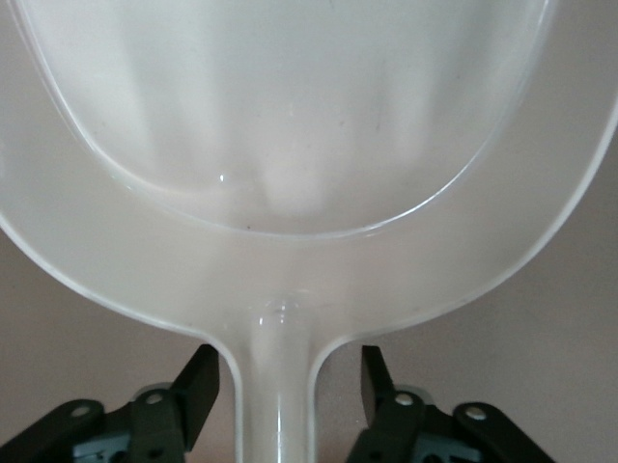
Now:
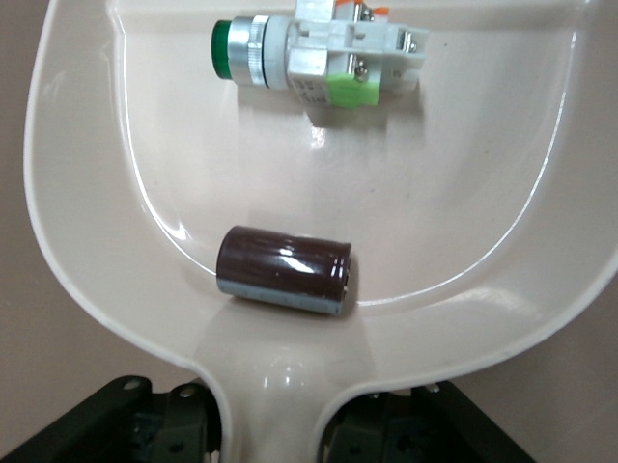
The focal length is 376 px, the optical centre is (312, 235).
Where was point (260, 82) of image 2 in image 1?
out of view
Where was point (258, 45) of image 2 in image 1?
out of view
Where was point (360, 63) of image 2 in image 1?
out of view
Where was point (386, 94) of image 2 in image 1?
out of view
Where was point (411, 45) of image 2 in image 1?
out of view
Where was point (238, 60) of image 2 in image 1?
out of view
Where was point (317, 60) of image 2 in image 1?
out of view
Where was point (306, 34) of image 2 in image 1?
out of view
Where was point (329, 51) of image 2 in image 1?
out of view
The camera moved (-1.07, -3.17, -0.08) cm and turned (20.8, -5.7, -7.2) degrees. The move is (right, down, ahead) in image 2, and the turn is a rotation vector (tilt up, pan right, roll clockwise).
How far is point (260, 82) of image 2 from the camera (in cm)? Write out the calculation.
Match in image 1: out of view, so can't triangulate
Depth ≈ 15.6 cm
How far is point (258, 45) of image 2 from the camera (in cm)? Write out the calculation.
Match in image 1: out of view, so can't triangulate
Depth ≈ 14.5 cm
